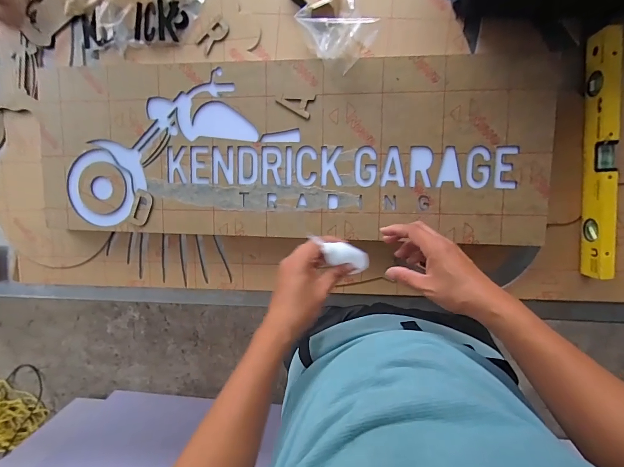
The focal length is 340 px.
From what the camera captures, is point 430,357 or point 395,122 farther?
point 395,122

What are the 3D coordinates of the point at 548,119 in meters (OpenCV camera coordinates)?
(0.373, -0.180, 0.529)

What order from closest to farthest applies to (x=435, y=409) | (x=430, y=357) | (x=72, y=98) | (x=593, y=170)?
(x=435, y=409), (x=430, y=357), (x=593, y=170), (x=72, y=98)

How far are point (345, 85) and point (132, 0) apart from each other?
17.15 inches

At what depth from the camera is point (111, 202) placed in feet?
2.14

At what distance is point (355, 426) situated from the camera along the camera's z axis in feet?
0.94

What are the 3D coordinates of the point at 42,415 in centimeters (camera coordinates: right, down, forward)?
(-131.2, 88.8, 167.8)

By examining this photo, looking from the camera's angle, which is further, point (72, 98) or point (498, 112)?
point (72, 98)

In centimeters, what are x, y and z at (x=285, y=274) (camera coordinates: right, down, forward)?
(-3.4, 5.3, 44.1)

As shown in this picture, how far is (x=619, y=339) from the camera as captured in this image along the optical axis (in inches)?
53.69

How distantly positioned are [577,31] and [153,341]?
1731 mm

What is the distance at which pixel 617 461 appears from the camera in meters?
0.31

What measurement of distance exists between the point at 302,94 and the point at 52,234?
604 millimetres

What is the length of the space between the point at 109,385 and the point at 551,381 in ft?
6.17

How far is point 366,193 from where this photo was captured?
584 mm

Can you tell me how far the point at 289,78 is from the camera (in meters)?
0.58

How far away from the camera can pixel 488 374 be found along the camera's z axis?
0.35 m

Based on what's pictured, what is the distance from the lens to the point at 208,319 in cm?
151.6

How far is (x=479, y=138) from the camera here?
0.55 m

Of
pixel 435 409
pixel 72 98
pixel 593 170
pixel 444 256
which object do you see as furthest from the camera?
pixel 72 98

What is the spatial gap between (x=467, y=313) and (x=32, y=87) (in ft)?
2.91

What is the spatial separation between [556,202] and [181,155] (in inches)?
26.56

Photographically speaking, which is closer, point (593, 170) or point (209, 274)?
point (593, 170)
